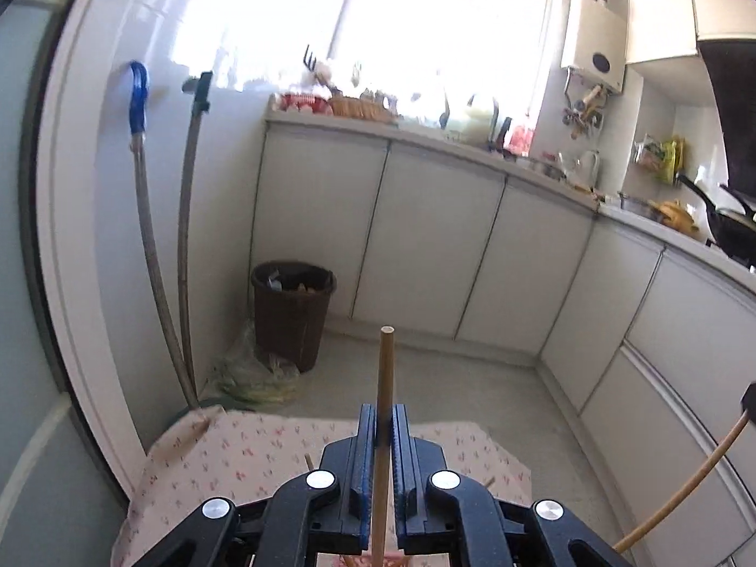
### Assess: is the brown waste bin @ (290, 315) too wide for a finger spread of 90 millimetres?
yes

### If we moved the cherry-print cloth @ (238, 457) instead of the camera, which way sideways would it need to go to be horizontally centred in the photo?
right

### If the gripper picked up the cherry-print cloth @ (238, 457), would it bring it closer to the camera or farther from the camera to place it at the brown waste bin @ (290, 315)?
farther

### To drag the cherry-print cloth @ (238, 457) across to the brown waste bin @ (290, 315), does it go up or down in the image?
up

